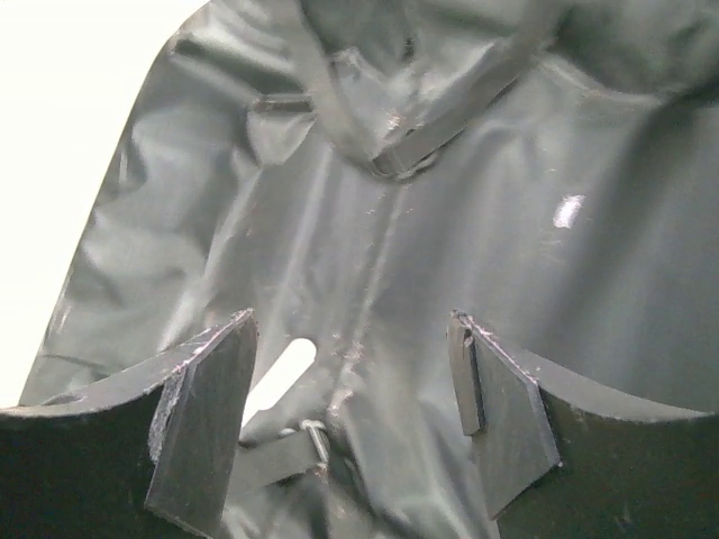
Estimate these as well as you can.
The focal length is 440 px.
Point 582,508 has a depth from the camera of 68 mm.
The z-distance from the camera to point 599,353 is 210 mm.
Point 176,131 appears at a camera distance of 336 mm.
